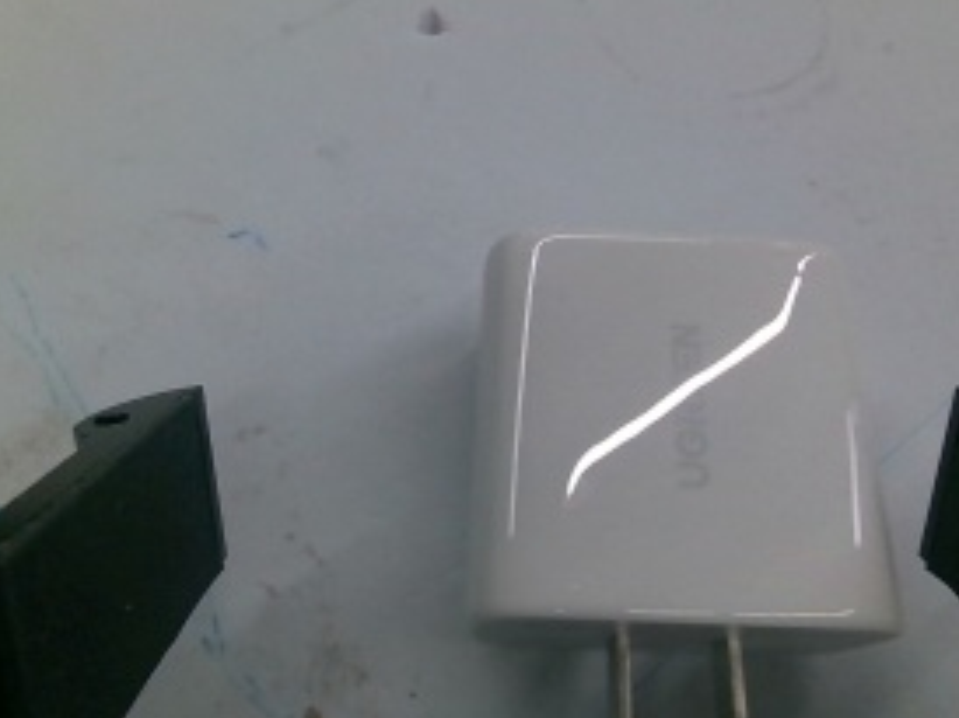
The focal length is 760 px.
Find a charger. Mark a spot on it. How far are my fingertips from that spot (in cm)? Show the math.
Where the fingertips would meet: at (569, 460), depth ≈ 11.4 cm
Charger: at (680, 446), depth ≈ 8.3 cm
Ahead = object depth - fingertip depth = 8.3 - 11.4 = -3.1 cm
Right of the fingertips ≈ 1.0 cm
Down from the fingertips ≈ -0.3 cm
Total distance = sqrt(ahead^2 + right^2 + down^2) = sqrt((-3.1)^2 + 1.0^2 + (-0.3)^2) = 3.3 cm
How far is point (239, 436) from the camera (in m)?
0.11
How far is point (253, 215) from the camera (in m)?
0.13
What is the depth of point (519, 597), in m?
0.08
